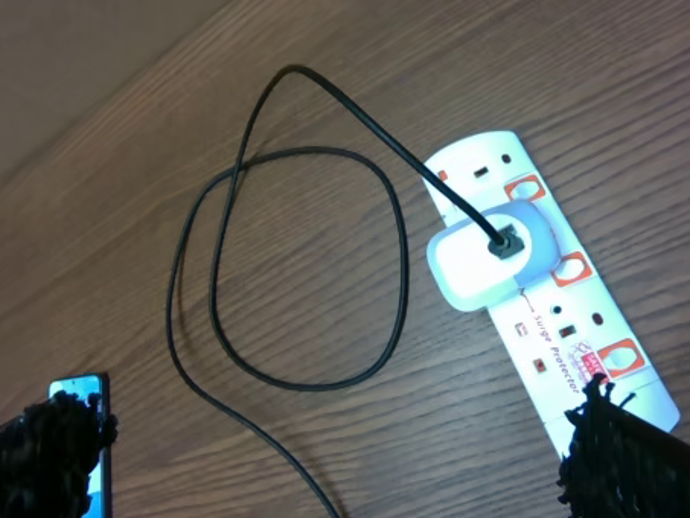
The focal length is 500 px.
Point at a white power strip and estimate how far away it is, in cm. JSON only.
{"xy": [571, 342], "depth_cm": 27.7}
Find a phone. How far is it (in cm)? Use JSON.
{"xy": [96, 381], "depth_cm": 45.8}
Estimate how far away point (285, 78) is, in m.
0.431
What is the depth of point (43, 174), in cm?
56.1
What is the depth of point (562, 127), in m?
0.323
